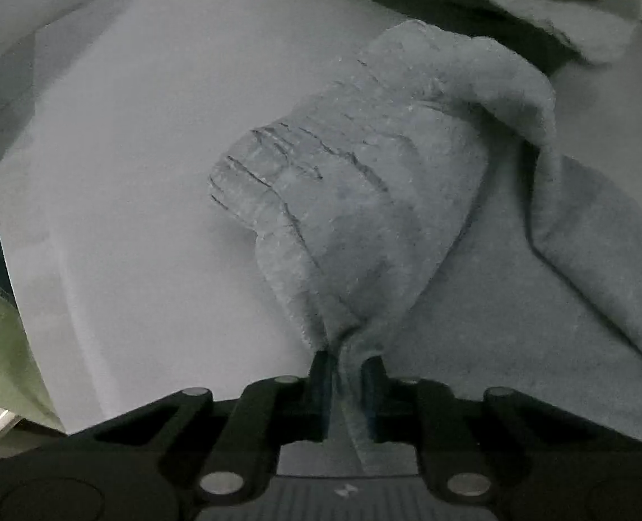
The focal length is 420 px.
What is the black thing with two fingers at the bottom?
It's a gripper.
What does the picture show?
A black two-fingered gripper is pinching a crumpled grey piece of fabric that lies on a smooth, pale surface.
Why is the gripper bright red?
It isn't red; the gripper is black.
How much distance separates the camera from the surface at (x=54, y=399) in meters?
That's 0.179 m.
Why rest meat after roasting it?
Resting lets the juices settle back through the meat, so fewer run out when it's cut.
